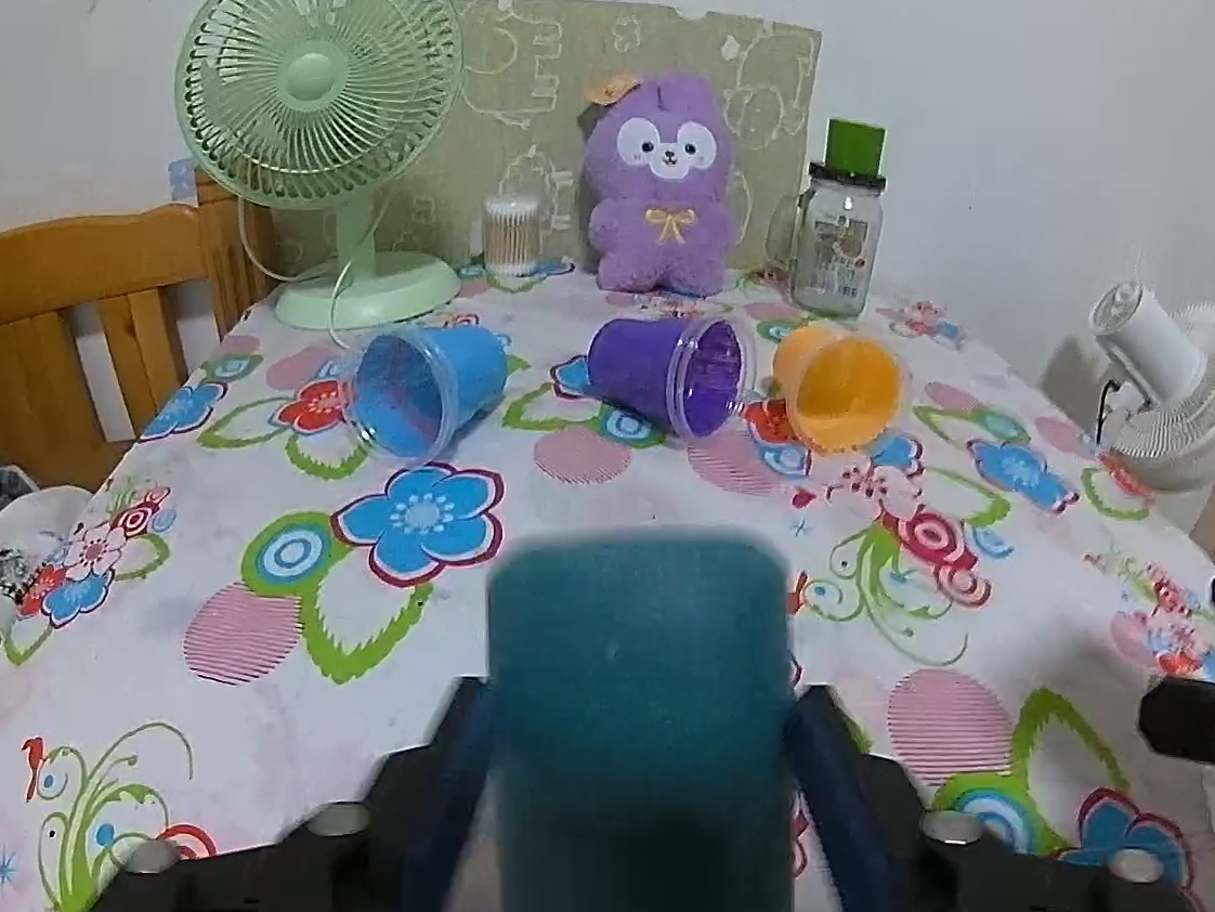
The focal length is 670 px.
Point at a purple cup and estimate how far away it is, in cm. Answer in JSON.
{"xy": [676, 377], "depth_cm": 34.6}
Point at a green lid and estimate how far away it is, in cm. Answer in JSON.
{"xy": [853, 147], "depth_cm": 50.5}
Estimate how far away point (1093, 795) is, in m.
0.204
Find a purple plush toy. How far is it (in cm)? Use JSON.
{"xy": [660, 193], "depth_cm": 54.9}
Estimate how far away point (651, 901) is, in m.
0.103
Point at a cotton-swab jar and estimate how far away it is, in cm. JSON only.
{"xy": [513, 236], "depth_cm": 60.4}
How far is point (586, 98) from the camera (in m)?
0.569
